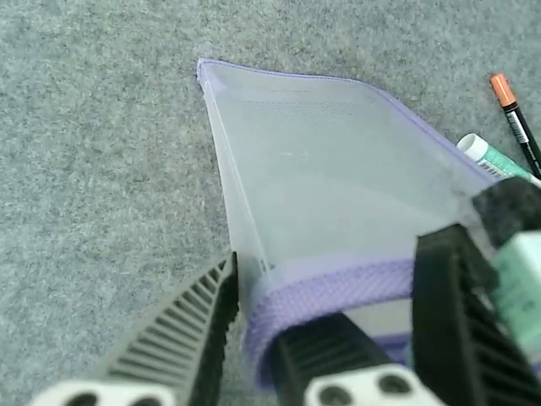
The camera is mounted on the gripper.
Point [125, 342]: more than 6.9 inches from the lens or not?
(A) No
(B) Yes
(A) No
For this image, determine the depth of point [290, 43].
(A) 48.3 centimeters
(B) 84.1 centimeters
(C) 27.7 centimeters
(C) 27.7 centimeters
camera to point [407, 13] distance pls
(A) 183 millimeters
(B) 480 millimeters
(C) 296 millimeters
(C) 296 millimeters
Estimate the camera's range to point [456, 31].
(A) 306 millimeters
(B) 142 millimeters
(A) 306 millimeters
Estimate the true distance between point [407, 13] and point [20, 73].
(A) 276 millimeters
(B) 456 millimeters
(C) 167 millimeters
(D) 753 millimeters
(A) 276 millimeters
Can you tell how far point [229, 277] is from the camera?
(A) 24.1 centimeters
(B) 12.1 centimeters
(B) 12.1 centimeters
